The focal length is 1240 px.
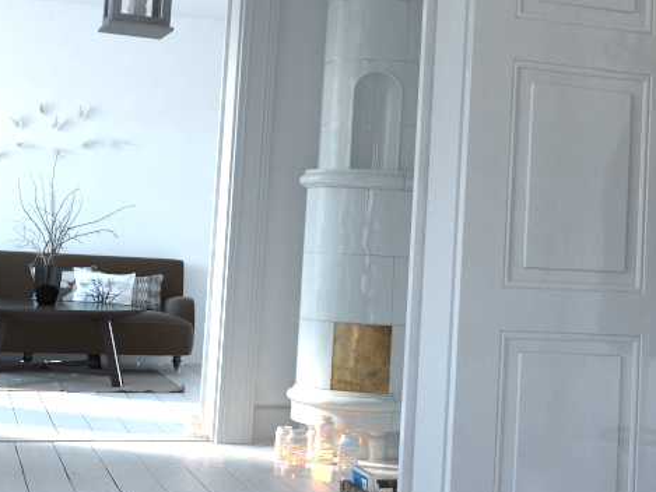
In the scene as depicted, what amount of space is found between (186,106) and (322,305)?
15.2 feet

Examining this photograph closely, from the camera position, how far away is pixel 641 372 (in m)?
3.36

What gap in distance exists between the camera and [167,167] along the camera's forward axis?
1011cm

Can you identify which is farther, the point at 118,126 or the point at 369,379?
the point at 118,126

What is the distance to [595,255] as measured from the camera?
3313mm

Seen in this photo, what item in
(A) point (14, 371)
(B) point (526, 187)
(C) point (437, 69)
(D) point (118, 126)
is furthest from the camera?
(D) point (118, 126)

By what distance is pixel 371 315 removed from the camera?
5.77m

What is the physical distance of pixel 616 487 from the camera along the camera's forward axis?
3.33 m

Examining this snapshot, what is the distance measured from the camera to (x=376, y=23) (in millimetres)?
5845

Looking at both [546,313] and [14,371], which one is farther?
[14,371]

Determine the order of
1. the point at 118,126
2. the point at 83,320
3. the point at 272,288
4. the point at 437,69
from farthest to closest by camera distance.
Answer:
the point at 118,126, the point at 83,320, the point at 272,288, the point at 437,69

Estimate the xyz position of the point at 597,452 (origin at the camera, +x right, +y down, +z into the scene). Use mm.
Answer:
(723, 551, 3319)

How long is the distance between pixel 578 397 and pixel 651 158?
2.24 feet

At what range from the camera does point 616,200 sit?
3.33 metres

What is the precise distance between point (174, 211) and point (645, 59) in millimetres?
7104

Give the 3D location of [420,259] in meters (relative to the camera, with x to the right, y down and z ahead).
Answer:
(0.27, 0.04, 3.55)

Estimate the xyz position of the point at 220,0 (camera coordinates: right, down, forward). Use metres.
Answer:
(-0.82, -1.87, 9.41)

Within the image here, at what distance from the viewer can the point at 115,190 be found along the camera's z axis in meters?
10.00

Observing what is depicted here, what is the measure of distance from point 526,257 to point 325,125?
2.88 meters

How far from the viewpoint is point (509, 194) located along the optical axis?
3.24m

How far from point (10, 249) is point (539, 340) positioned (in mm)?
7169

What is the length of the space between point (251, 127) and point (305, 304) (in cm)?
93

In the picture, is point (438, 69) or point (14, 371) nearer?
point (438, 69)
